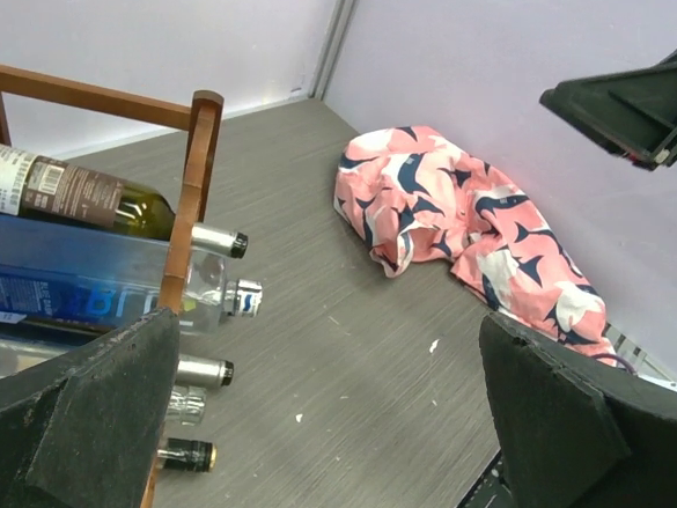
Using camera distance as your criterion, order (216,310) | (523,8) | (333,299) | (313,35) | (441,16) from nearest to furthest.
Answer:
(216,310) → (333,299) → (523,8) → (441,16) → (313,35)

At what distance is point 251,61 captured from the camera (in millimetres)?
910

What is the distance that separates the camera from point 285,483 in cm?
52.4

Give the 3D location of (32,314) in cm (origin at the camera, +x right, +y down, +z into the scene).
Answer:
(-25.1, 5.0, 40.6)

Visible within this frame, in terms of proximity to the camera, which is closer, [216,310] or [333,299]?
[216,310]

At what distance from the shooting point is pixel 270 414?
56.9cm

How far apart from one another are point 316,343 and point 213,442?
18.4 cm

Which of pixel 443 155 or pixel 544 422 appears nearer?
pixel 544 422

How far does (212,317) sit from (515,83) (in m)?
0.647

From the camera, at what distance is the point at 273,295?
0.685m

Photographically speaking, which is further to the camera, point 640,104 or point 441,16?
point 441,16

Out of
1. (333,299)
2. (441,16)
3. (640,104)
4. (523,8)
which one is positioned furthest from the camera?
(441,16)

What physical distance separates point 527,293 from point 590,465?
0.723 metres

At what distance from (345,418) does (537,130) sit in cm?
55.9

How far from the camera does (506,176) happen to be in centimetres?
86.6

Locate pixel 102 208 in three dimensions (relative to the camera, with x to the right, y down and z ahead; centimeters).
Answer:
(-21.8, -4.2, 46.0)

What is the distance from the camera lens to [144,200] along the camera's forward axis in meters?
0.484

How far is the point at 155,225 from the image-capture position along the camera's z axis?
487 millimetres

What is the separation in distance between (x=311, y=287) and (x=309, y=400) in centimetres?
17.5

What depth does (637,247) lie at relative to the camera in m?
0.784

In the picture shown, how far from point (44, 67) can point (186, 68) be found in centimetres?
22.5

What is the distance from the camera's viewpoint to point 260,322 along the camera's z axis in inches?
25.60

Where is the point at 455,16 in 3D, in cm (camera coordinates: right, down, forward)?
(19.7, -40.0, 84.2)
